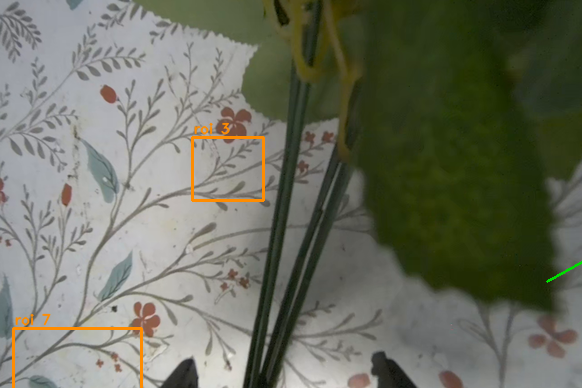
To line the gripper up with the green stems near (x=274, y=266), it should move 0.5 cm left and 1.3 cm up.
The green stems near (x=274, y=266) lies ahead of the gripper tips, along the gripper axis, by 3.4 cm.
